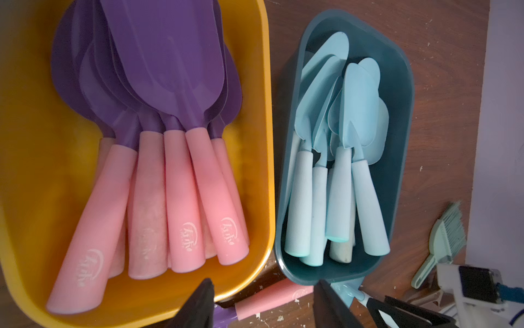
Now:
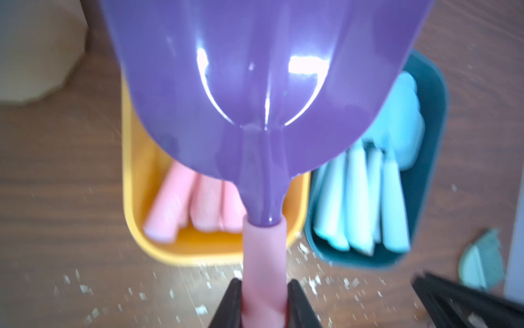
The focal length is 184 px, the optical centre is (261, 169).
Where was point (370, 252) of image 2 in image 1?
[348, 259]
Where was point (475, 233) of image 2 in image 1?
[441, 208]
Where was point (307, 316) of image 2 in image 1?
on the gripper
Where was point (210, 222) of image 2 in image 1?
[152, 270]
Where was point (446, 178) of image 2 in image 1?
[414, 160]
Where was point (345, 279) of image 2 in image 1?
hidden
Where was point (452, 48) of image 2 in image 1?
[411, 25]
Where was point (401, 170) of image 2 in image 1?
[370, 164]
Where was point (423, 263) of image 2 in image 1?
[398, 246]
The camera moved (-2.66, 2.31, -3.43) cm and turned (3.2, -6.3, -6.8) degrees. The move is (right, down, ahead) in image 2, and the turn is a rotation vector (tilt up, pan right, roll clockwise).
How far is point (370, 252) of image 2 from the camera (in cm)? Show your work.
In image 1: (348, 259)
Lens distortion: small, but non-square pixels can throw off triangulation
Estimated depth: about 23.9 cm
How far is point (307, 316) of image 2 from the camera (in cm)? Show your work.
In image 1: it moves with the camera, so can't triangulate
Estimated depth: about 6.5 cm
